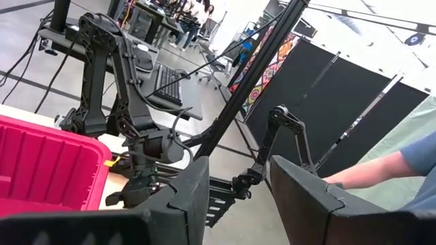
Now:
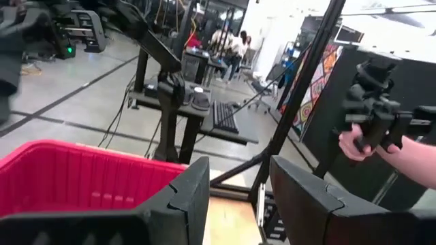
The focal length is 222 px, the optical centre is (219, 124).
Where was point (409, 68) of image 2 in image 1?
[349, 71]
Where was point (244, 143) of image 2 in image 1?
[187, 118]
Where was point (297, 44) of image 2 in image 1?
[257, 26]
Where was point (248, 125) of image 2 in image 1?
[194, 99]
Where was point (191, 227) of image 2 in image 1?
on the gripper
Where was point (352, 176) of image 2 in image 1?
hidden
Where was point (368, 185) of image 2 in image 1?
hidden
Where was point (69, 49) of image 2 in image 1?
moved
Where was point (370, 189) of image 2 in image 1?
hidden
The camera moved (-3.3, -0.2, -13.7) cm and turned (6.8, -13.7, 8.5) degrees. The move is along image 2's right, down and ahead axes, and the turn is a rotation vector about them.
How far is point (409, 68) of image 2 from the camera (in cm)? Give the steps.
In image 1: (349, 71)
Lens distortion: small
With the camera's turn undone = (349, 71) rotated by (-6.8, 13.7, -8.5) degrees = (418, 65)
Parallax in x = 418 - 409 = 9 px, too small to triangulate
Estimated depth ≈ 252.8 cm
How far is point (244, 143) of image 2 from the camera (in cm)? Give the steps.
In image 1: (187, 118)
Lens distortion: small
With the camera's turn undone = (187, 118) rotated by (-6.8, 13.7, -8.5) degrees = (242, 145)
Parallax in x = 242 - 244 = -2 px, too small to triangulate
Estimated depth ≈ 134.4 cm
